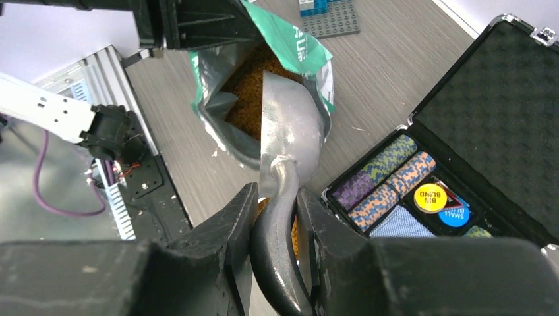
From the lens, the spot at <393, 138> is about 524 mm away.
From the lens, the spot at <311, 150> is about 165 mm away.
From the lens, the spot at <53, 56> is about 669 mm away.
